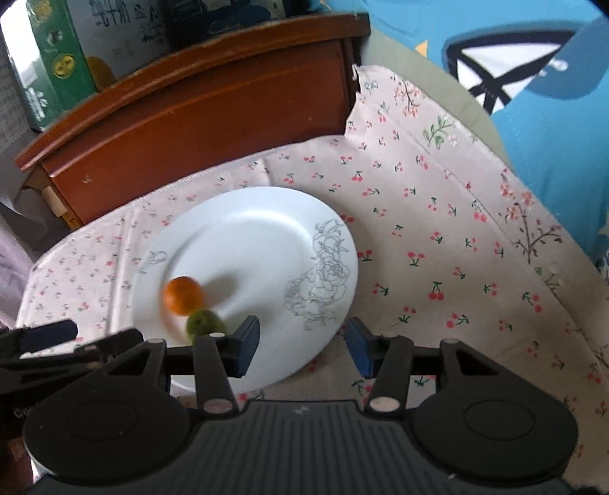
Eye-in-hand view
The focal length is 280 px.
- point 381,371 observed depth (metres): 0.072
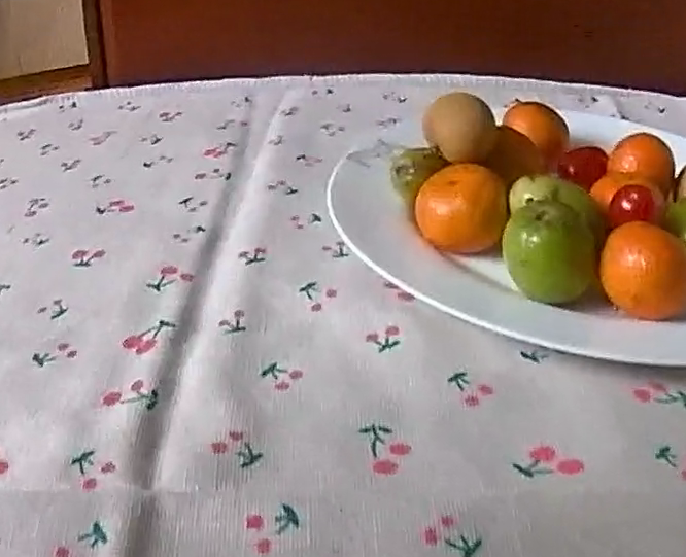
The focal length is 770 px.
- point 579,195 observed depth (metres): 0.249
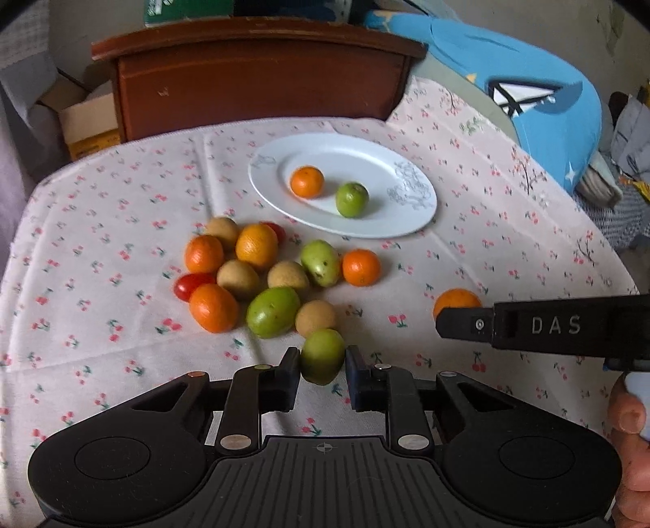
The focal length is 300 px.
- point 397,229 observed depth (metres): 0.267
